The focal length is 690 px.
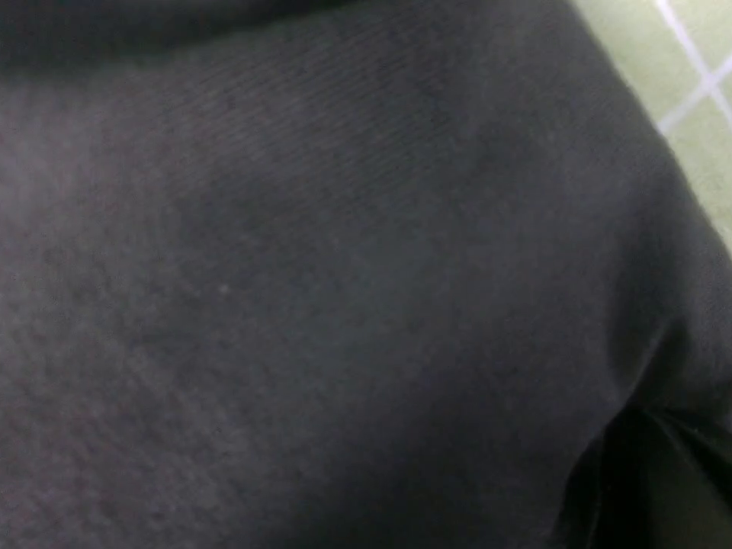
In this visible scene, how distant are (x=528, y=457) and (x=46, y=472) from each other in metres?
0.07

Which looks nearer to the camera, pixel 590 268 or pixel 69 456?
pixel 69 456

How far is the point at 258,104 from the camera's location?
10.2 centimetres

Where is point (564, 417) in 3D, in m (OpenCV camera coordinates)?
(0.032, 0.023, 0.111)

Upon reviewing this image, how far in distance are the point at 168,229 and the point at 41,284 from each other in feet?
0.06

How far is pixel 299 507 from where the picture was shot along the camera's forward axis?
100 millimetres

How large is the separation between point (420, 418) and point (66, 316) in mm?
53

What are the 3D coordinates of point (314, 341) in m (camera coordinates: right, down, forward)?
(-0.008, 0.010, 0.103)

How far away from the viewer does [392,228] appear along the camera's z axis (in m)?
0.11

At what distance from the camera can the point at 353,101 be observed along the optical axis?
106mm

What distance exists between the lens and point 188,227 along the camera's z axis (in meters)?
0.10

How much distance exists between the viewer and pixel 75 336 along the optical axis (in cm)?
9.5

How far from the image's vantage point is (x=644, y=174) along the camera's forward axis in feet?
0.39

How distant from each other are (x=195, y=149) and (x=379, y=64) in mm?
31

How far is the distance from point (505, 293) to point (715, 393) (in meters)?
0.04

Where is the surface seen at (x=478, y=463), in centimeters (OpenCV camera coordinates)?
(1.8, 3.0, 10.9)

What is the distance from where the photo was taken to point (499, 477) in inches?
4.31

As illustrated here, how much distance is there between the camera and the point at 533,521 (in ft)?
0.36
